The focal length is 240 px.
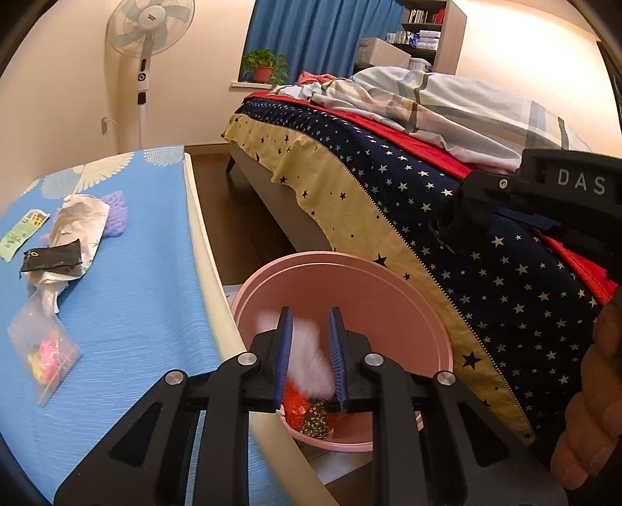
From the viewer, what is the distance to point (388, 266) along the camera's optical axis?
33.0cm

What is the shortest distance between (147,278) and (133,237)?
3.01 inches

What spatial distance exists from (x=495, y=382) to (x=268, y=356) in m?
0.285

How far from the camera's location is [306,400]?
354mm

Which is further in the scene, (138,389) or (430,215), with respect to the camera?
(430,215)

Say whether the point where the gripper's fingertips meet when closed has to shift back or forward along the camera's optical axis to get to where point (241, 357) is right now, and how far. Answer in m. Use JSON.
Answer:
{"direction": "back", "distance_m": 0.051}

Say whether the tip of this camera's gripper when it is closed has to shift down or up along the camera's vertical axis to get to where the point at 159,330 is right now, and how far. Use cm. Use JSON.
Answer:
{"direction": "down", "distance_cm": 2.3}

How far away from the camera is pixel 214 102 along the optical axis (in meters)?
1.192

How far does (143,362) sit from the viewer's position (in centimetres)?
12.5

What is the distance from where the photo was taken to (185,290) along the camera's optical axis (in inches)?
6.94

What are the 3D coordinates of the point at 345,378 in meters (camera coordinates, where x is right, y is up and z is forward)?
(0.011, -0.042, 0.073)

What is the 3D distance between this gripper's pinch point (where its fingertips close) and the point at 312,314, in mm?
230

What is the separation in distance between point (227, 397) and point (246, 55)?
6.346 ft

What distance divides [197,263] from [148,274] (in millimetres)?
51

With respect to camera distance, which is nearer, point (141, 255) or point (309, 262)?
point (141, 255)

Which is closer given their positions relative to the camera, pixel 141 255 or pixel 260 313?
pixel 141 255

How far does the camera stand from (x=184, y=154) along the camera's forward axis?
456mm

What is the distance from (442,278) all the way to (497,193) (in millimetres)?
184

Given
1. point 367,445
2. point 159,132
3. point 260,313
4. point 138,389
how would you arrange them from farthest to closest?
point 159,132
point 260,313
point 367,445
point 138,389

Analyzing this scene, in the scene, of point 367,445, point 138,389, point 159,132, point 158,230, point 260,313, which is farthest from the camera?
point 159,132

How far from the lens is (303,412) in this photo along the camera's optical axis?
33.6 centimetres

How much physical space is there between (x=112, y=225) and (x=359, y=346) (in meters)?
0.295

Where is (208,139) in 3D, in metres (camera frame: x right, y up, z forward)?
(-0.680, 0.753, 1.345)

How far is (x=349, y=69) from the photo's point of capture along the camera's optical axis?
6.291 feet

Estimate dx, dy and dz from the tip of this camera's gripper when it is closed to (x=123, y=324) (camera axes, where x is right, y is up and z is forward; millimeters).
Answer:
(-150, -21, 10)

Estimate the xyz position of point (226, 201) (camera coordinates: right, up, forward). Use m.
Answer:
(-0.382, 0.239, 1.018)

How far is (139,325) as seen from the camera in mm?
146
